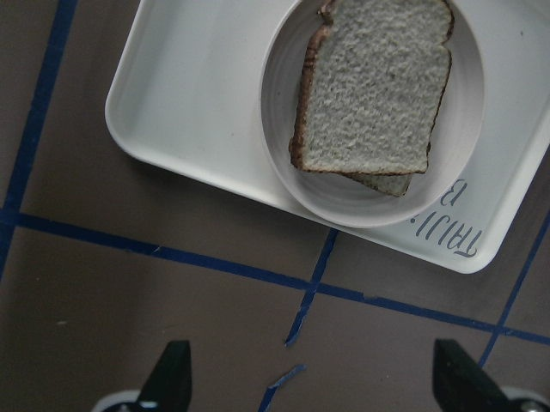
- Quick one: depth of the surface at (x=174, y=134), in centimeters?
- It's 28.7 centimeters away.
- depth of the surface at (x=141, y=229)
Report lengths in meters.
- The surface at (x=141, y=229) sits about 0.299 meters away.
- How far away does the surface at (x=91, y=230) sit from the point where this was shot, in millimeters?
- 288 millimeters, roughly.
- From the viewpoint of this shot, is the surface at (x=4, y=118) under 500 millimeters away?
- yes
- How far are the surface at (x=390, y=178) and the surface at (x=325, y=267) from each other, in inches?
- 3.8 inches
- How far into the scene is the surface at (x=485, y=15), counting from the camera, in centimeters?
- Somewhere near 34.2 centimeters.
